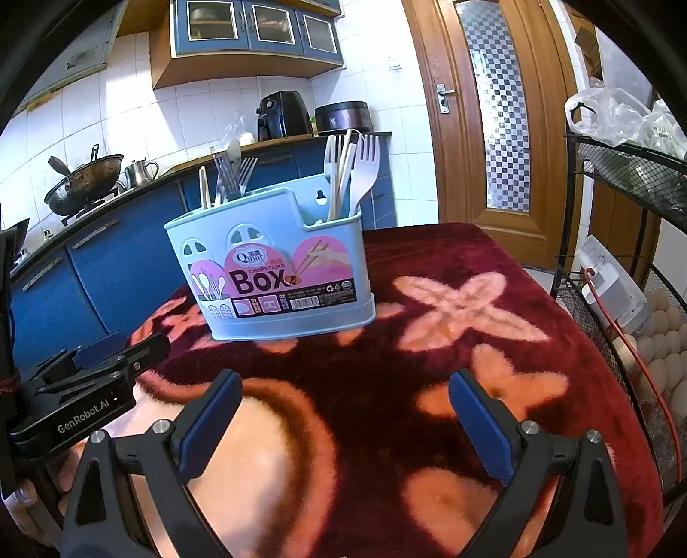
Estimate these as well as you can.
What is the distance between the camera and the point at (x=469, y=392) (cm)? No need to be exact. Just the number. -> 9
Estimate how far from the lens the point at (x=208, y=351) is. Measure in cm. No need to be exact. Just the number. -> 25
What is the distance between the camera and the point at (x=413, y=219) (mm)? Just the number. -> 1599
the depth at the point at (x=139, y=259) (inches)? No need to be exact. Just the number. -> 22
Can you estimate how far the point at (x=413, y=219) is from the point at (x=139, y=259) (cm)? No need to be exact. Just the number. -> 150
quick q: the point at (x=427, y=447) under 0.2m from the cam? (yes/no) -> Yes.
